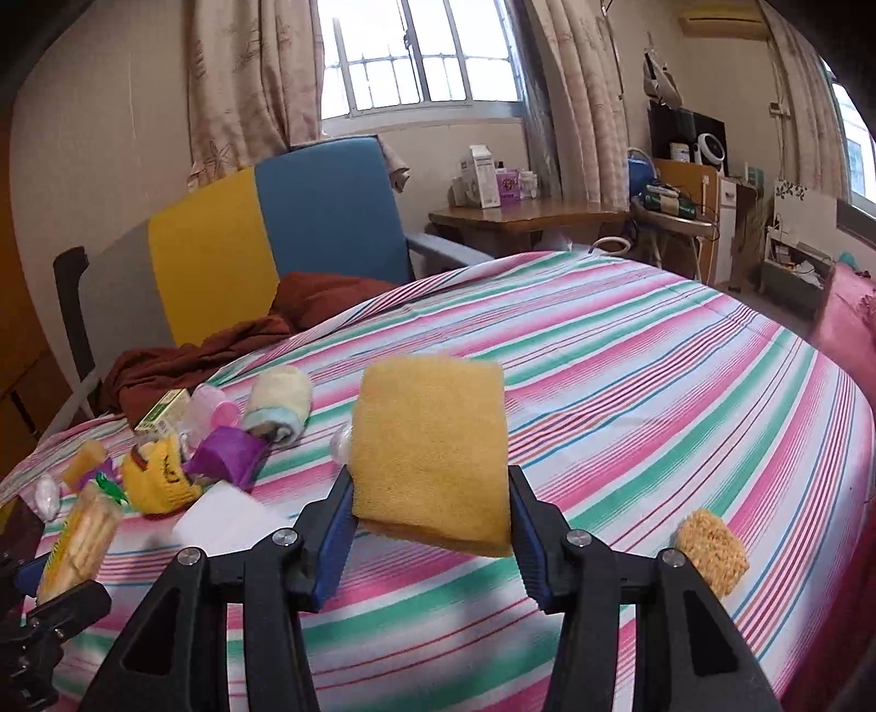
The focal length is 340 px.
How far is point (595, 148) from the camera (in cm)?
101.7
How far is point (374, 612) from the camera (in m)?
0.13
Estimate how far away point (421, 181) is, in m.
1.14
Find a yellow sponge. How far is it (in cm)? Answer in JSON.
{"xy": [433, 449], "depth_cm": 10.9}
